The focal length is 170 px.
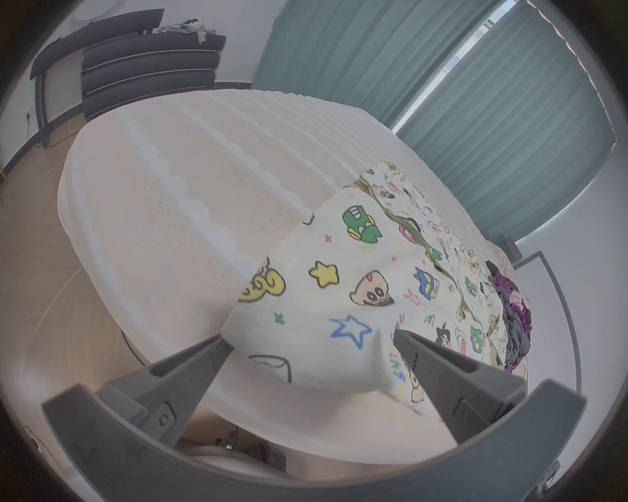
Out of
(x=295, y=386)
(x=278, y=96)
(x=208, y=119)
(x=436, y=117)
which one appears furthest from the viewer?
(x=436, y=117)

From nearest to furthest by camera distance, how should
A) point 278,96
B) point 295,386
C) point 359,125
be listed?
point 295,386, point 278,96, point 359,125

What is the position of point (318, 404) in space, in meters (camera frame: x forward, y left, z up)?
(0.081, -0.004, -0.093)

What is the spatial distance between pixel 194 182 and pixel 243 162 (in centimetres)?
5.6

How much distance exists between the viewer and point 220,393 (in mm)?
68

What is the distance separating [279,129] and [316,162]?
0.09 m

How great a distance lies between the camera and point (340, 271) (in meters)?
0.13

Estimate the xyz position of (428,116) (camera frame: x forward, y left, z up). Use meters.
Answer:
(0.953, -0.917, 1.066)

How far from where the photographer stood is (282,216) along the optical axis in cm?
13.7

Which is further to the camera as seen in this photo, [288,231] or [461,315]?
[461,315]

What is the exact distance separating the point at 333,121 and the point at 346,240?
0.41 metres

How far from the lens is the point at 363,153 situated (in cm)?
34.0

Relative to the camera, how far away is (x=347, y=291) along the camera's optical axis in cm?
12.4

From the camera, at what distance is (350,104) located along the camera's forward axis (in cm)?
118.8

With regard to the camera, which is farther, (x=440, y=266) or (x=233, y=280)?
(x=440, y=266)

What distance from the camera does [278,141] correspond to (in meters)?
0.20

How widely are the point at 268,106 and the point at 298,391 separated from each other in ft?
1.37

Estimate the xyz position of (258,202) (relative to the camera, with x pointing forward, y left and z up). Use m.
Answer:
(0.132, 0.044, 0.039)

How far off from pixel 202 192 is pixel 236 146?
0.266ft

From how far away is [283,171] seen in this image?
170 mm

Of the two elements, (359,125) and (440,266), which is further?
(359,125)

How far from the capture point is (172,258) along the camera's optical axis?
8.3 cm
